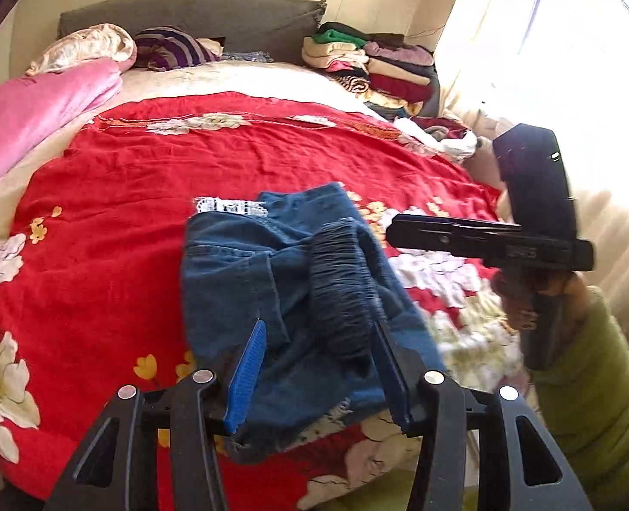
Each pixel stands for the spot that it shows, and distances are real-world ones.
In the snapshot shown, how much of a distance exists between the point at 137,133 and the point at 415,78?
6.084 ft

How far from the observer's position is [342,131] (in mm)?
527

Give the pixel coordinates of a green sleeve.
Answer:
(589, 365)

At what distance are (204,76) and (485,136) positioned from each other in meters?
1.73

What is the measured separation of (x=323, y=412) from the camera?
14.3 cm

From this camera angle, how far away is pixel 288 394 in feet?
0.46

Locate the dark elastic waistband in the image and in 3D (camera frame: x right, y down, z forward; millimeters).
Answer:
[342, 287], at (17, 20, 165)

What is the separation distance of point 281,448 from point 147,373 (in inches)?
4.12

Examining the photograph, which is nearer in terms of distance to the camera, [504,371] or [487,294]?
[504,371]

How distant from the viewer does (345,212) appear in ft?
0.89

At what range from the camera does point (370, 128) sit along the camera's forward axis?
0.61 m

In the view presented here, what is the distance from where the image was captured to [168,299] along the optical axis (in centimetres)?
18.8

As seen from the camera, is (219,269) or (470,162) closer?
(219,269)

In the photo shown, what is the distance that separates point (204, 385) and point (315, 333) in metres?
0.10

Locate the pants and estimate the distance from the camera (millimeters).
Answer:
(277, 287), 173 millimeters

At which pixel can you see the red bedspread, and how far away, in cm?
(117, 192), 25.0 cm

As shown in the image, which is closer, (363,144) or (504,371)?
(504,371)

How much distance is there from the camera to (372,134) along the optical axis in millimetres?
596

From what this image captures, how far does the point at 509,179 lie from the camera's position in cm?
17.1

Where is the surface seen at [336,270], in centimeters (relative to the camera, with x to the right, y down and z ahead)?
(1.4, 1.0, 17.3)

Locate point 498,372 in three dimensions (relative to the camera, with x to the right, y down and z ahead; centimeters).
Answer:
(21.1, 13.3, 22.9)
